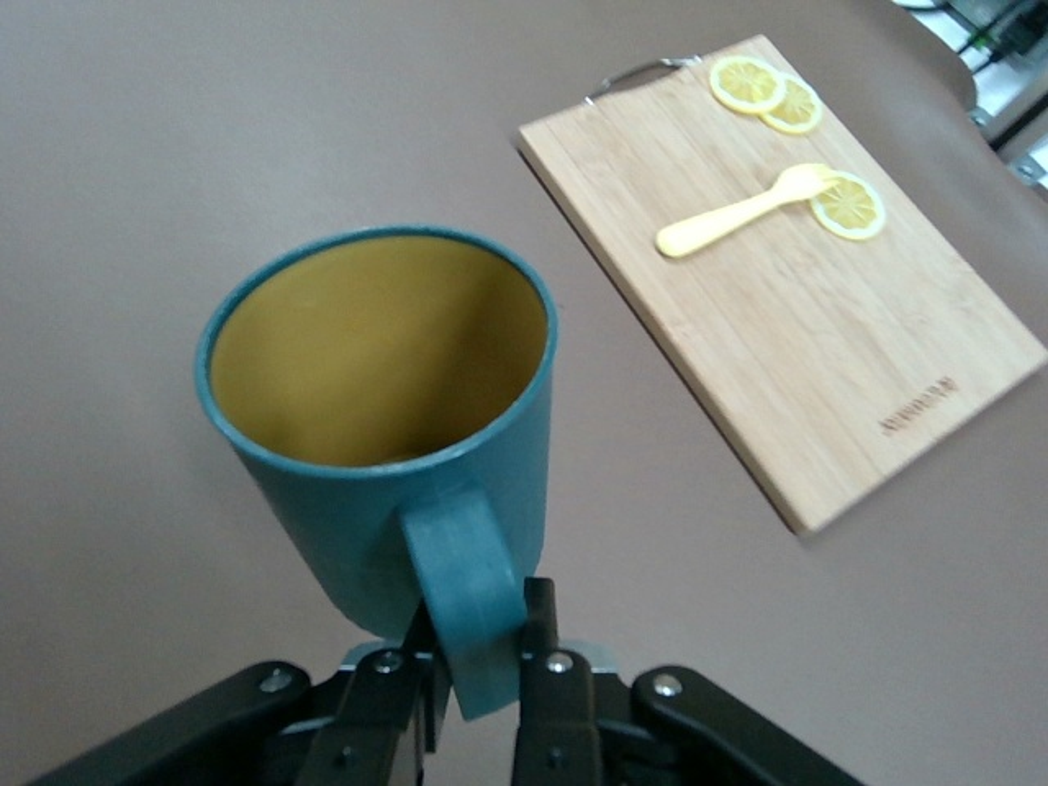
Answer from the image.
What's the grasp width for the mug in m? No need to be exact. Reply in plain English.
I'd put it at 0.07 m.
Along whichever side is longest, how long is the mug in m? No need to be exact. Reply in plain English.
0.10 m.
